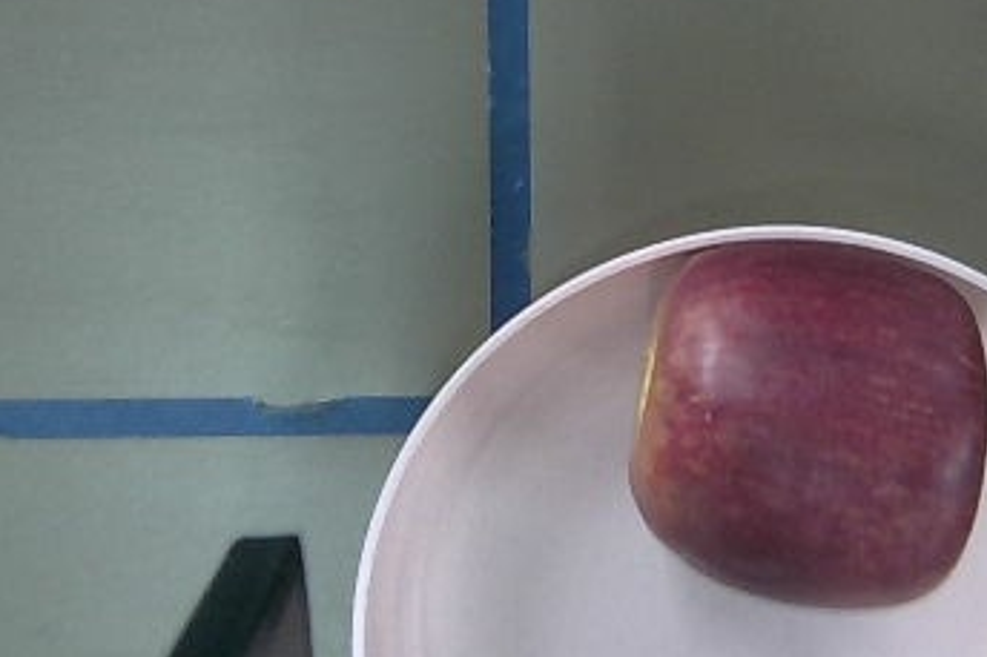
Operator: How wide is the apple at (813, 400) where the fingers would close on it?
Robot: roughly 6.9 cm
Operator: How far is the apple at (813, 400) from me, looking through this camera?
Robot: Somewhere near 25.7 cm.
